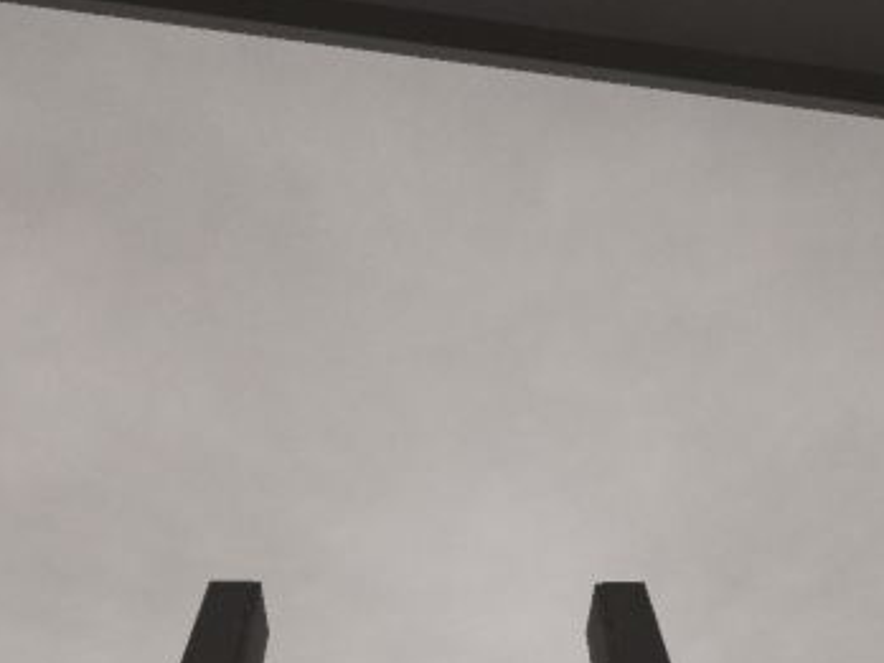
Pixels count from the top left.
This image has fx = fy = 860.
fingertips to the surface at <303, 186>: 8.7 cm
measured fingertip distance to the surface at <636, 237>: 9.0 cm
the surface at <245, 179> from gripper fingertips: 9.1 cm
